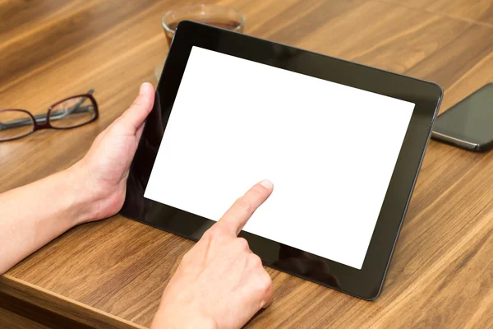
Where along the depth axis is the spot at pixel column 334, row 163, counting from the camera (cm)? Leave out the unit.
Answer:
79.0
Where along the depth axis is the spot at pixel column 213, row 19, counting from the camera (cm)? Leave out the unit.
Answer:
106.2
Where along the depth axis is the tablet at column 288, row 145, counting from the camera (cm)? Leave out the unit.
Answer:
80.1
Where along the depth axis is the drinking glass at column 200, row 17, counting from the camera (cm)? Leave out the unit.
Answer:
106.6
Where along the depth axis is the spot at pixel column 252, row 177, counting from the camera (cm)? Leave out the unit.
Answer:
81.0
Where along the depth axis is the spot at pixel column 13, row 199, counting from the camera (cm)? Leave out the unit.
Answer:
83.4
